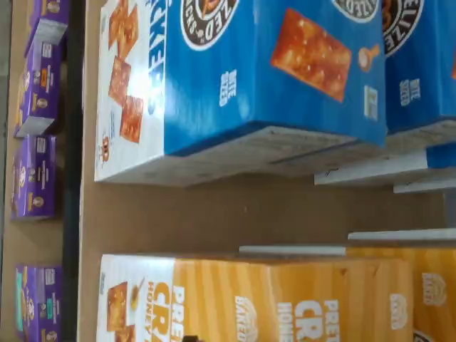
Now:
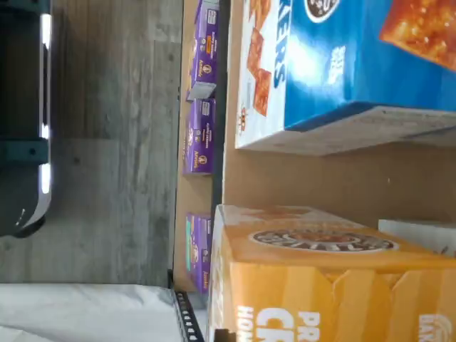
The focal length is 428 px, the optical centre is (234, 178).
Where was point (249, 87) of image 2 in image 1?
[113, 115]
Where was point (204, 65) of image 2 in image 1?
[38, 99]
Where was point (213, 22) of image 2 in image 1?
[48, 55]
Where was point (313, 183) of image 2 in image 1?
[177, 215]
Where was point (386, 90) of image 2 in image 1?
[279, 111]
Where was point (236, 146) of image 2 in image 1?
[95, 179]
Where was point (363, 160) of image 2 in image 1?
[223, 191]
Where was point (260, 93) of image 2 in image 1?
[129, 121]
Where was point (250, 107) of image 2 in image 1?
[115, 135]
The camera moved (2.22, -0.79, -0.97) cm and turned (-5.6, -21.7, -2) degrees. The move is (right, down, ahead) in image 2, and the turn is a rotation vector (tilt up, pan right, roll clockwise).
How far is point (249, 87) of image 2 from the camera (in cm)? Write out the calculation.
Same point in image 1: (113, 115)
Lens distortion: small
Without the rotation = (113, 115) rotated by (5.6, 21.7, 2) degrees = (281, 72)
Shift in x = 281 - 249 = 32 px
Pixels from centre = 281 - 234 = 47 px
Depth = (focal length × move right - pixels from centre × move ahead) / shift = (428 × 2.22 - 47 × (-0.97)) / 32 = (950.16 - (-45.59)) / 32 = 995.75 / 32 = 31.1 cm
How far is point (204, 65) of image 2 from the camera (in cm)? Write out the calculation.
Same point in image 1: (38, 99)
Lens distortion: small
Without the rotation = (38, 99) rotated by (5.6, 21.7, 2) degrees = (213, 60)
Shift in x = 213 - 204 = 9 px, too small to triangulate
Depth ≈ 81.3 cm
